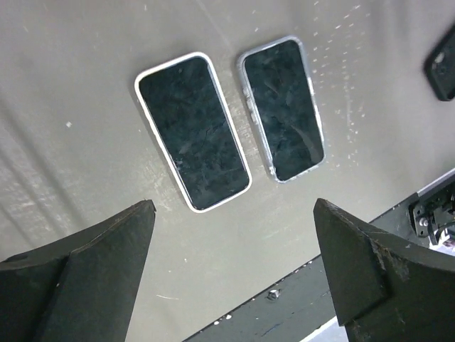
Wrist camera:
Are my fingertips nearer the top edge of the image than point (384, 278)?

Yes.

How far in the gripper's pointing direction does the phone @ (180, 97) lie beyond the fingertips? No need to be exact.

14cm along the approach axis.

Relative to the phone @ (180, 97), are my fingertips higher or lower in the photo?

The fingertips are lower in the photo.

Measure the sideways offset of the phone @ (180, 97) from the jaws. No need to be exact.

That's 5cm left.

